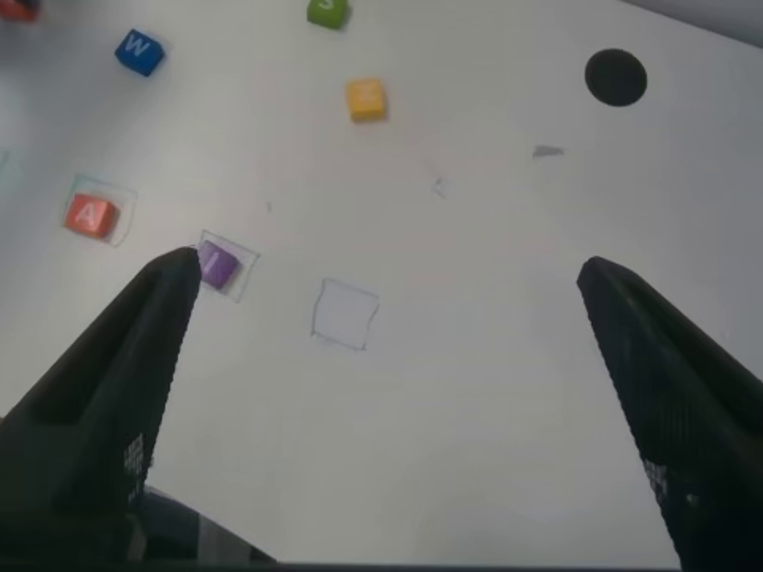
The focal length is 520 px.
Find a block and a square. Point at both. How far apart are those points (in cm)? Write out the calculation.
Block: pixel (139, 53), depth ≈ 44.9 cm
Square: pixel (347, 307), depth ≈ 43.3 cm
Gap in the image plane ≈ 28.8 cm
Depth gap = 44.9 - 43.3 = 1.6 cm
Distance = sqrt(gap in the image plane^2 + depth gap^2) = sqrt(28.8^2 + 1.6^2) = 28.8 cm
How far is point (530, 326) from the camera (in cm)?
43.6
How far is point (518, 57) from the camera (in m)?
0.480
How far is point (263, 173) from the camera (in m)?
0.451
